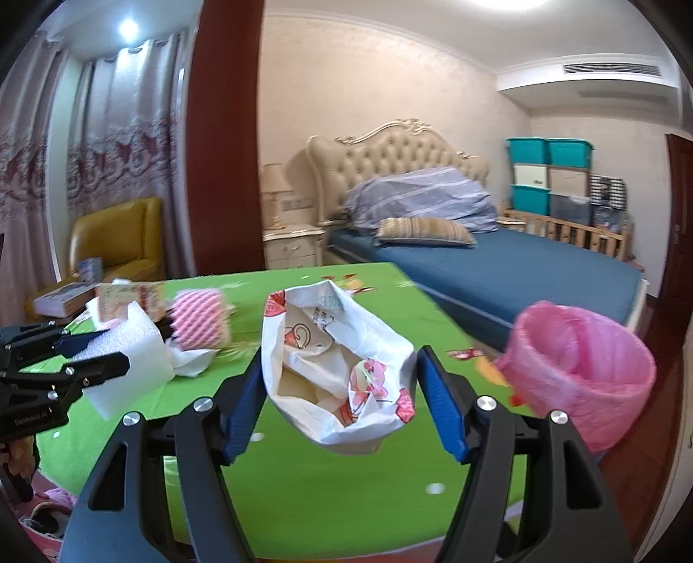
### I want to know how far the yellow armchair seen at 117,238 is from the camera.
Roughly 125.3 cm.

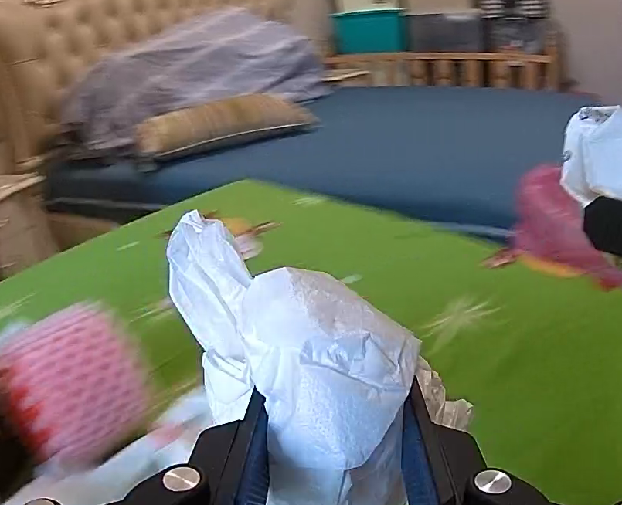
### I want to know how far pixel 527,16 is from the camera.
Roughly 261.7 cm.

